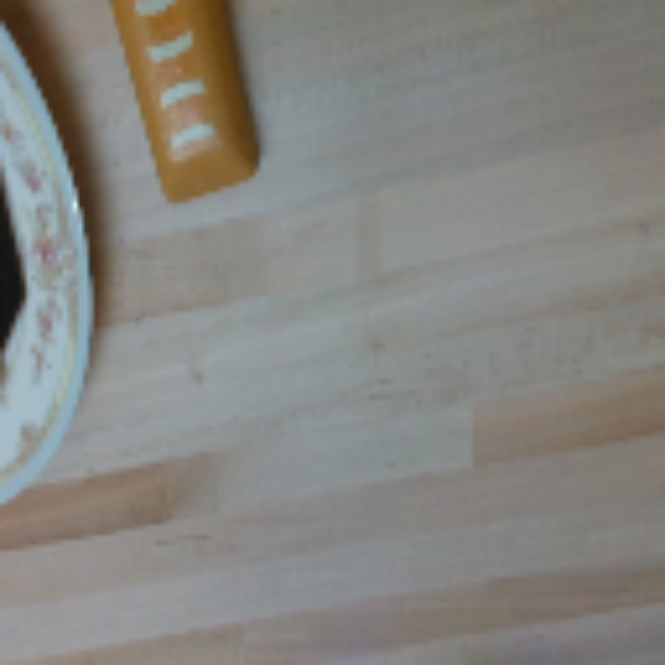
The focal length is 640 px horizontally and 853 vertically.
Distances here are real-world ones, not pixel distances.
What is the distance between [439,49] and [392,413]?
0.162 meters

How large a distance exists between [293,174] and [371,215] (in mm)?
46

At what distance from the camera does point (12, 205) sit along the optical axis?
353 mm

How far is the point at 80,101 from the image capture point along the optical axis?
0.340m

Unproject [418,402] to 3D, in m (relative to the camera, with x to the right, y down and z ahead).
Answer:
(0.052, 0.033, 0.396)

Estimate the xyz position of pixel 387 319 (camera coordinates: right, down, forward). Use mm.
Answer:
(32, -5, 378)

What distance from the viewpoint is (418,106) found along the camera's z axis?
338 mm

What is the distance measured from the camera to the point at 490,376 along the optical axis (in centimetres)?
38.9

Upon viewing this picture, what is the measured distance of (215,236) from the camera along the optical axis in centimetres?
36.3

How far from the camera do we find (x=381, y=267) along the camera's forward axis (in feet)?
1.205

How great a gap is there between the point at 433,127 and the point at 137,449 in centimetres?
23.4

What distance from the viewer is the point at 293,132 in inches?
13.50

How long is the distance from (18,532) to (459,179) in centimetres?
33.3

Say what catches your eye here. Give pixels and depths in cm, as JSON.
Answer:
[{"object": "bread", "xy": [189, 101], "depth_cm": 31.5}]

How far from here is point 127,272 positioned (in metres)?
0.370
